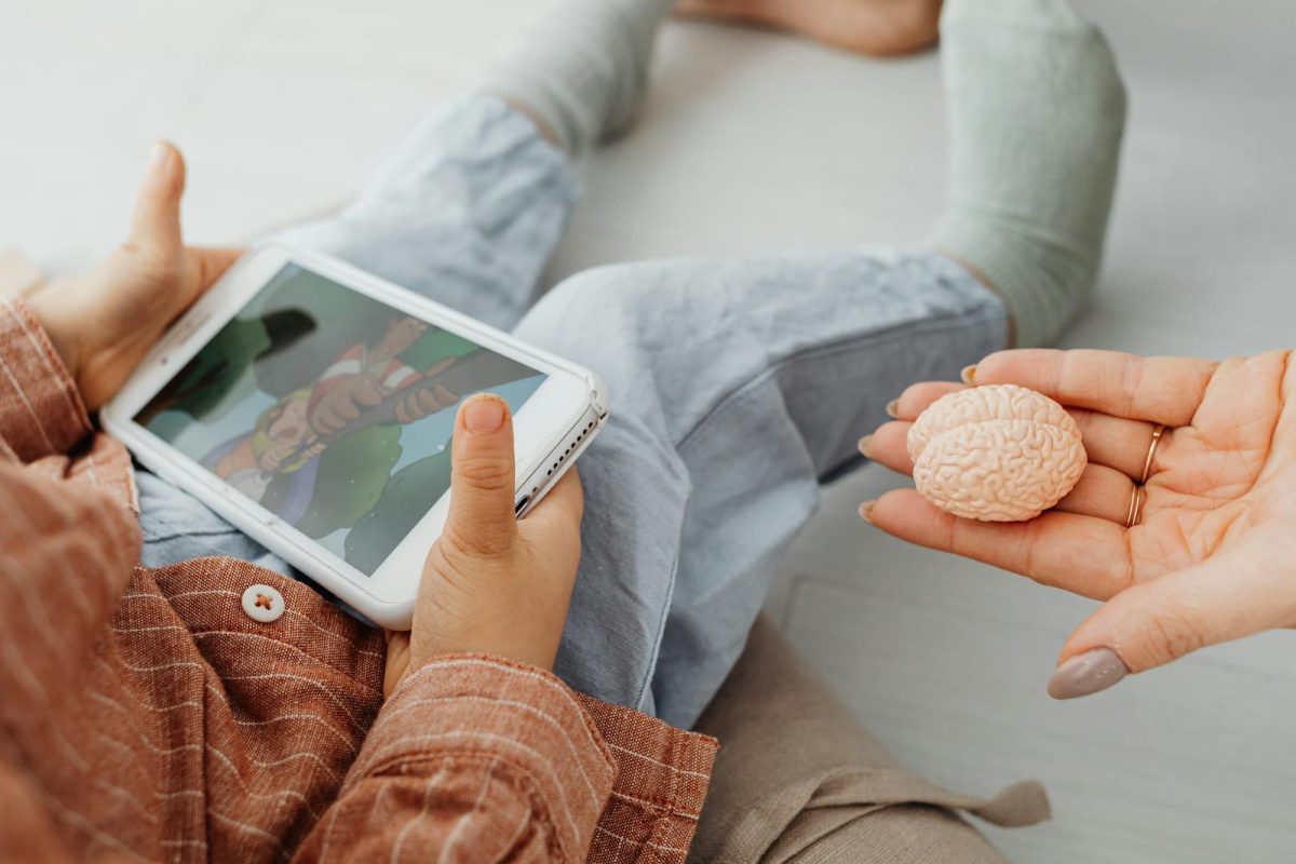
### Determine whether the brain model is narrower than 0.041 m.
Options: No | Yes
No

